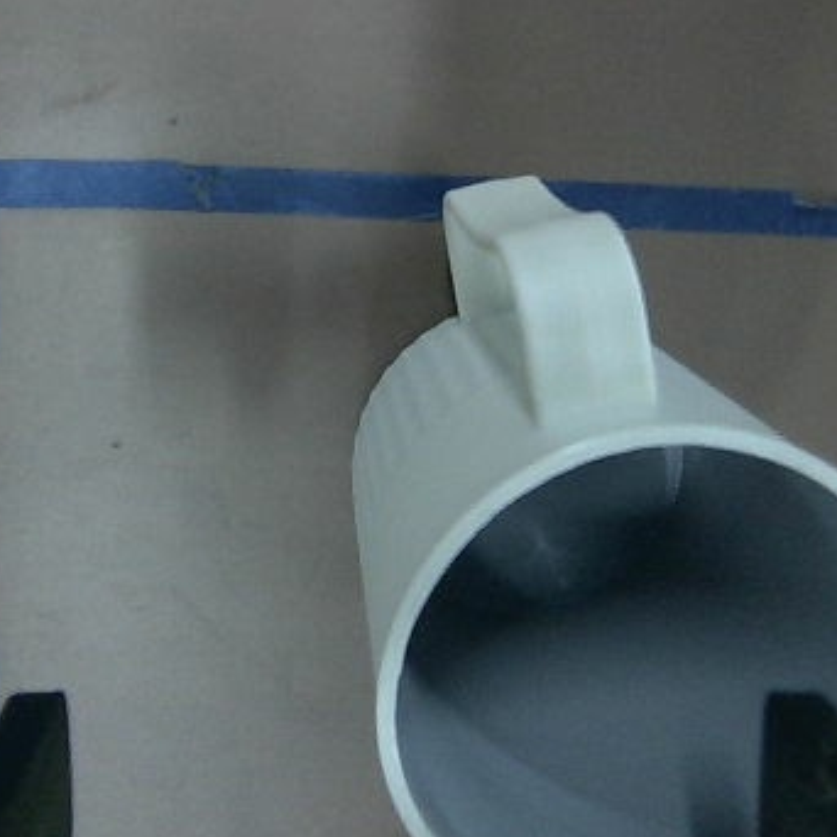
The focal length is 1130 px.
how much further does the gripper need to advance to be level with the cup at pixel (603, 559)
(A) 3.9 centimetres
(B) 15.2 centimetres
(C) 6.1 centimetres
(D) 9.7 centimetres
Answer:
D
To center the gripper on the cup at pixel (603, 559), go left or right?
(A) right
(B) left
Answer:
A
